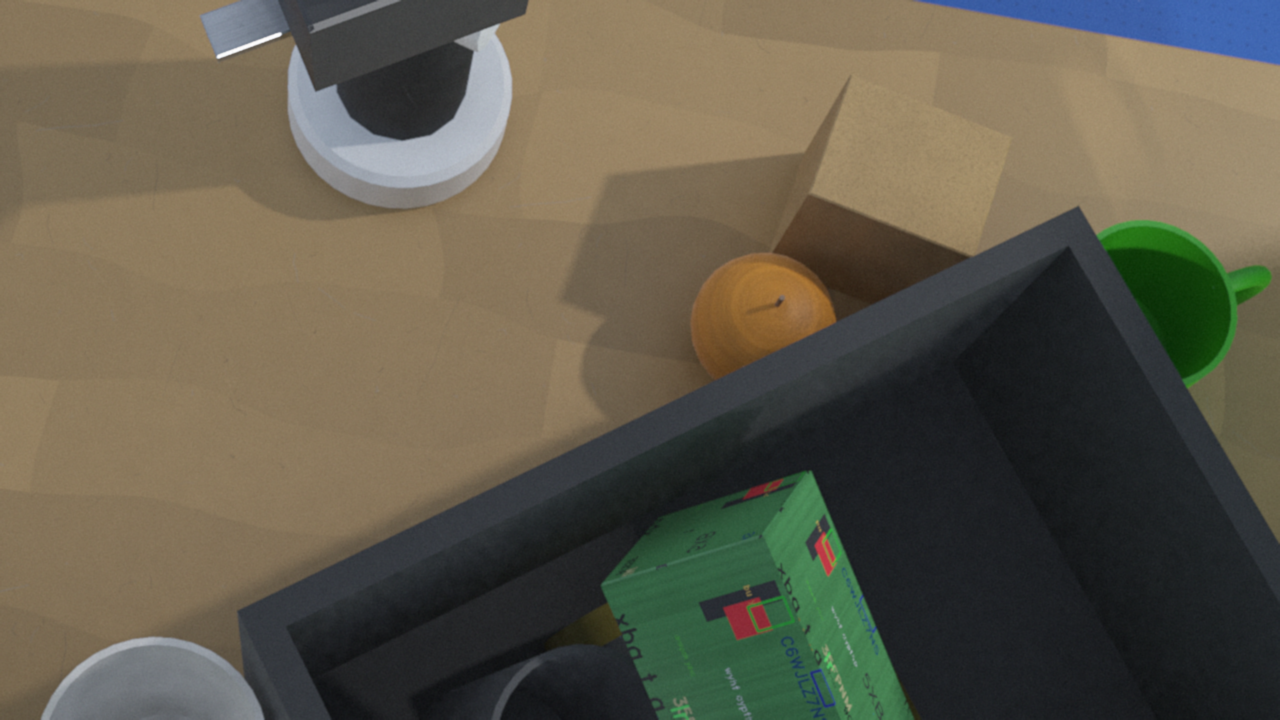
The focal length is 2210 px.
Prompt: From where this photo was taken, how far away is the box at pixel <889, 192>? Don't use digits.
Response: Ninety-nine centimetres

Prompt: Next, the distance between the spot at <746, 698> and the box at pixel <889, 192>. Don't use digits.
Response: Twenty-six centimetres

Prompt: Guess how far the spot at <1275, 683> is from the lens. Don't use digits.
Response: Ninety-one centimetres

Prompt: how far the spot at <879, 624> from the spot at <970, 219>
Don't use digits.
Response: Nineteen centimetres

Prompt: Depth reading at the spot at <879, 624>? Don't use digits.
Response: One hundred two centimetres

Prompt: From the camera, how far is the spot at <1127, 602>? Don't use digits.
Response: One hundred one centimetres

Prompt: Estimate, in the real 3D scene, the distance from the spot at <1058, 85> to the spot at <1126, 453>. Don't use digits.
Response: Twenty-six centimetres

